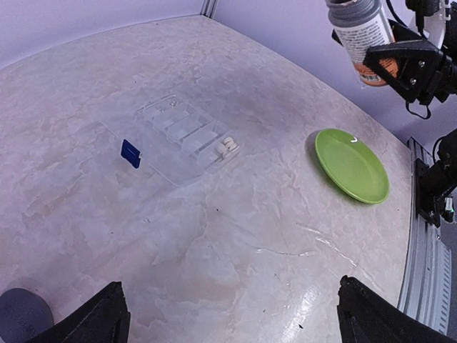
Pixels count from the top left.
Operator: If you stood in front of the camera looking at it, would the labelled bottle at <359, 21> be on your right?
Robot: No.
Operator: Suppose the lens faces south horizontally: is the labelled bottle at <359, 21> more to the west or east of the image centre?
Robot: West.
